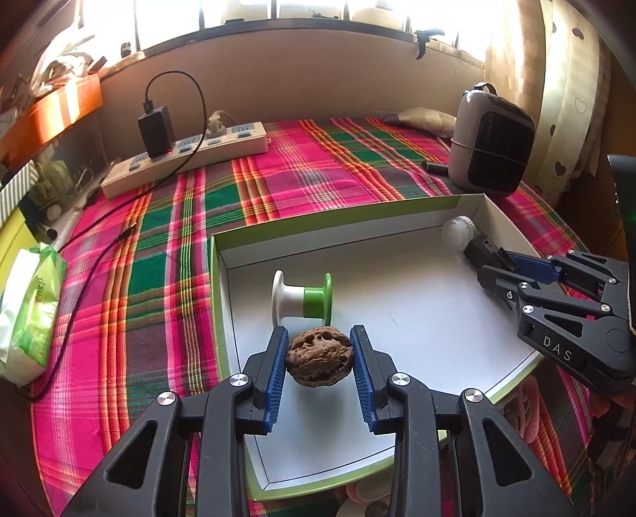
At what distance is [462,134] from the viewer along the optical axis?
0.208m

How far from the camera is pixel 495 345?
13.3 cm

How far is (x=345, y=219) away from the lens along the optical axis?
168mm

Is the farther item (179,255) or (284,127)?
(284,127)

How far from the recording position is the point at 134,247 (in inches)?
7.23

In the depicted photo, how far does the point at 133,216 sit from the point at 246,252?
0.175 meters

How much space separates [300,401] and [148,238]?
197mm

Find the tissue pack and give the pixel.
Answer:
(30,314)

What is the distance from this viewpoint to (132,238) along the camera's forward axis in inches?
7.56

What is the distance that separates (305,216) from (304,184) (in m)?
0.100

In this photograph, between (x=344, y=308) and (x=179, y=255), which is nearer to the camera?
(x=344, y=308)

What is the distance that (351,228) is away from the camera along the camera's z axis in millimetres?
176

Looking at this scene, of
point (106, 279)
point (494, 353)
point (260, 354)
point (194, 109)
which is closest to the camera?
point (260, 354)

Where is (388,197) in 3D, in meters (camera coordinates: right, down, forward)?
(0.071, -0.074, 0.234)

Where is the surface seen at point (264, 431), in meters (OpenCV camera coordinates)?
(-0.017, 0.051, 0.065)

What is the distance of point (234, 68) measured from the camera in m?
0.320

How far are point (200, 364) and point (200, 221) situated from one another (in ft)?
0.439

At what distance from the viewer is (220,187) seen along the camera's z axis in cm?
23.8
